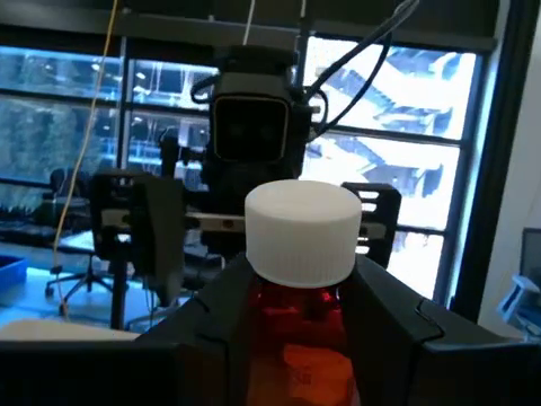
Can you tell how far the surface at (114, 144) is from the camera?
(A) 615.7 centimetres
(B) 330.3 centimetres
B
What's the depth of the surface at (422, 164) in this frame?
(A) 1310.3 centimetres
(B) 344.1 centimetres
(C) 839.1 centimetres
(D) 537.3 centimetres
B
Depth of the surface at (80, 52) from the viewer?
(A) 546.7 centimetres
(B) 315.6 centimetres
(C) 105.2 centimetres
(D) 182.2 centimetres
B
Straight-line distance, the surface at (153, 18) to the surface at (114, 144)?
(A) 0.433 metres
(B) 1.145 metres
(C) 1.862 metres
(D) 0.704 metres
B
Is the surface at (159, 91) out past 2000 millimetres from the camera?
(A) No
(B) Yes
B
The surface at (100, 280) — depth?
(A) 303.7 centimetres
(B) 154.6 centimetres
A
